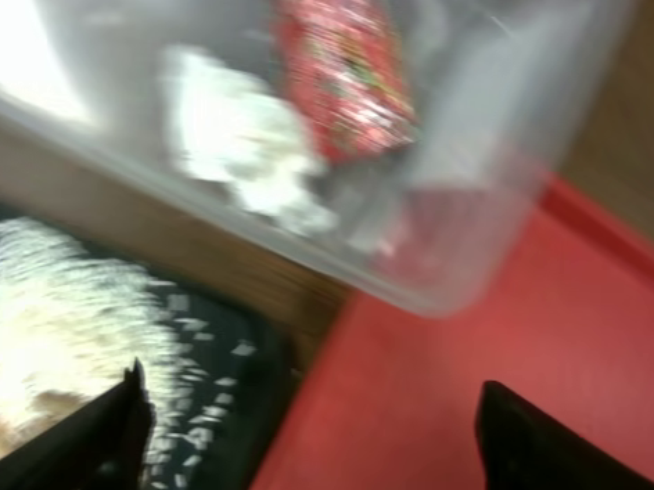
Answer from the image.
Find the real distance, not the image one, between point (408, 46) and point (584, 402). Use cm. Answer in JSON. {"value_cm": 24.0}
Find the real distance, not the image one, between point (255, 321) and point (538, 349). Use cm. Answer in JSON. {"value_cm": 17.0}
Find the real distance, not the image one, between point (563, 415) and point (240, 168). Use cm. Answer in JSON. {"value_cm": 24.4}
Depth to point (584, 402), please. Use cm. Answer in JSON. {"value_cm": 28.2}
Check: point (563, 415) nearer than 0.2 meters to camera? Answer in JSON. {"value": false}
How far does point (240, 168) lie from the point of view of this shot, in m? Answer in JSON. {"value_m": 0.197}
